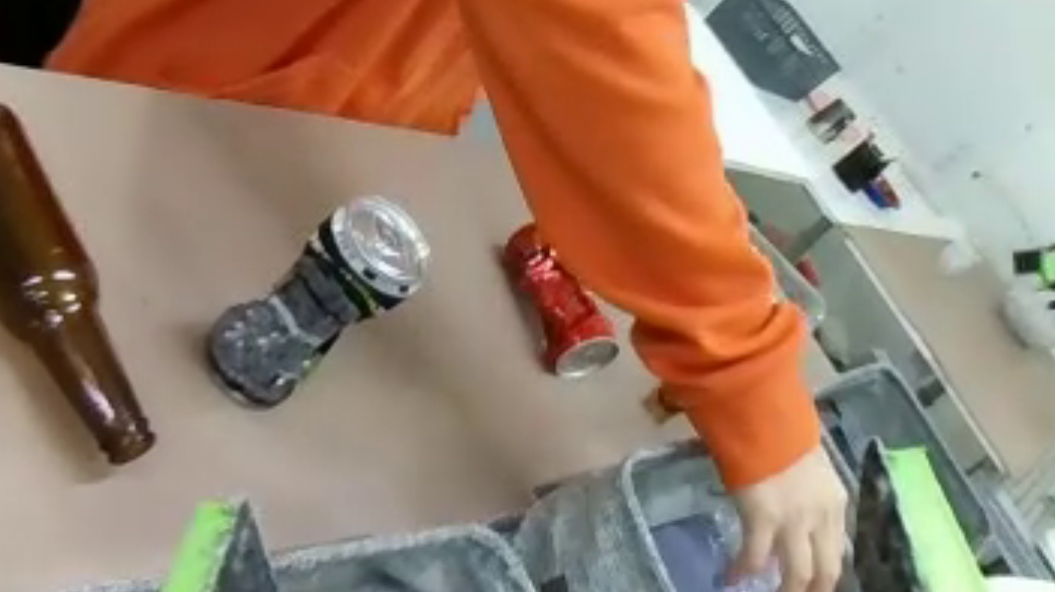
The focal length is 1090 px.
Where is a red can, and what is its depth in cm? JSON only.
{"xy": [581, 344], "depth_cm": 81.4}
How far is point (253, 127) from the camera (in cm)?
74.7
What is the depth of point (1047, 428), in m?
2.24
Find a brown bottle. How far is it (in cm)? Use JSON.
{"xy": [13, 226], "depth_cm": 48.0}
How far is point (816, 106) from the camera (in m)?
2.27
